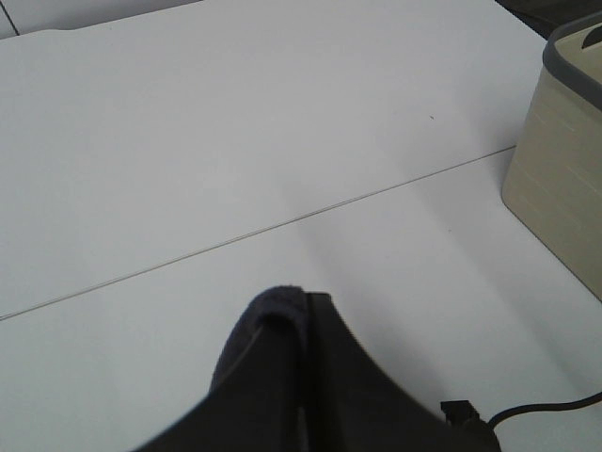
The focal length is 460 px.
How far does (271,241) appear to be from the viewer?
557 millimetres

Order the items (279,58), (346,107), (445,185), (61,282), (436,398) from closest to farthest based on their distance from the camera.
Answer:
(436,398) < (61,282) < (445,185) < (346,107) < (279,58)

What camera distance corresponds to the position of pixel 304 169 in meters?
0.63

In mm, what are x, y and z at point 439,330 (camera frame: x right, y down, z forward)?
(144, 128, 477)

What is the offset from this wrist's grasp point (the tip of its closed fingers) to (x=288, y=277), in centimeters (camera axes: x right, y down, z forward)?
(-1.2, 5.0, 40.4)

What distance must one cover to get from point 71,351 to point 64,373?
2.2 centimetres

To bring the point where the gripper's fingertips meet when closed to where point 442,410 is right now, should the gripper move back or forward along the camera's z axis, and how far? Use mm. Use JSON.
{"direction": "forward", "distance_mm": 308}

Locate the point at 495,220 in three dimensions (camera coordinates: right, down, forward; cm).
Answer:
(23.4, 1.8, 55.7)

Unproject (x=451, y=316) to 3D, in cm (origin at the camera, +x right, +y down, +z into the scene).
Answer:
(15.9, 11.6, 48.5)

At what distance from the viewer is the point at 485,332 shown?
473mm

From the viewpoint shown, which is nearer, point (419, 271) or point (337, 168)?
point (419, 271)

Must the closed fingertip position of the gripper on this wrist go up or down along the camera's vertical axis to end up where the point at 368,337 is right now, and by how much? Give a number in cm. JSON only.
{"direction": "down", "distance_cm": 10.3}

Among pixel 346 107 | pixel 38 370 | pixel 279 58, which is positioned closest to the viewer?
pixel 38 370

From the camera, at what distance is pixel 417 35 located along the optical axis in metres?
0.81

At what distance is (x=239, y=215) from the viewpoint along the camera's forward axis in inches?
22.99

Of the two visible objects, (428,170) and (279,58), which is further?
(279,58)

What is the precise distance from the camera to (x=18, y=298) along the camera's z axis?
528mm

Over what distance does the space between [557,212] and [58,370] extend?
21.18 inches

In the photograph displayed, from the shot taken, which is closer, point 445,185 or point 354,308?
point 354,308

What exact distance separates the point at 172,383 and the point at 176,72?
515 mm

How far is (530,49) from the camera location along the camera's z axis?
0.76 m

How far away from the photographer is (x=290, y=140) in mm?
662

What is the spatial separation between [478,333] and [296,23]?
62.5 cm

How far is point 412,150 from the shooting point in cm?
63.7

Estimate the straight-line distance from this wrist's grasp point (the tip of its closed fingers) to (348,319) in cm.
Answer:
38.3

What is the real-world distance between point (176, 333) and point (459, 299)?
302mm

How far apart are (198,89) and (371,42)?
0.997 ft
